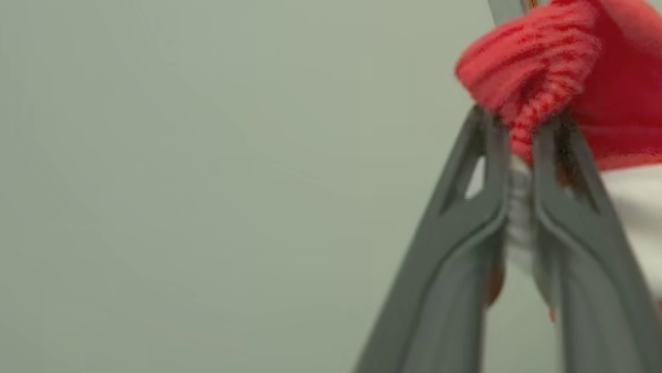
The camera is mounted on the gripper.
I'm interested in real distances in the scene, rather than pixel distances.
Question: How much is the distance from point (301,293) to point (198,331)?
Answer: 100 millimeters

Question: What depth would a depth sensor at the camera report for point (301,293)?
Answer: 659 millimeters

Question: Is point (198,331) farther from the camera than point (323,36), or is it the other way around?
Answer: point (198,331)

Question: please estimate depth for point (130,236)
Answer: 637 millimeters

Question: depth of point (351,214)
Answer: 632 millimeters

Question: What distance separates point (10,222) from the camera?
Answer: 632 millimeters

